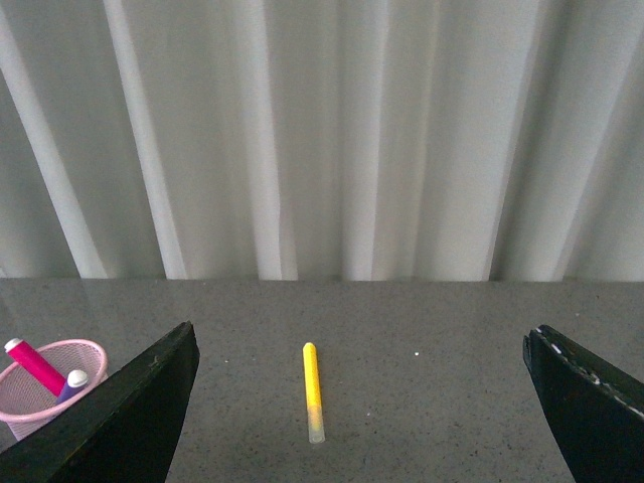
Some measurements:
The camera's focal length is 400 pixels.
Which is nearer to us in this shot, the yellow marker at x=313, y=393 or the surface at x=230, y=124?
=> yellow marker at x=313, y=393
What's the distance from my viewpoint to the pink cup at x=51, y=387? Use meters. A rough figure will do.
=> 0.37
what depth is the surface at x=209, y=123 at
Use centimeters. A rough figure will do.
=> 56
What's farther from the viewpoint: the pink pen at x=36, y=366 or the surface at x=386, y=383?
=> surface at x=386, y=383
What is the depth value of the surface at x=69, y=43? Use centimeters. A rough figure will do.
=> 51
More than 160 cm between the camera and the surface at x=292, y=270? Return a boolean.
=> False
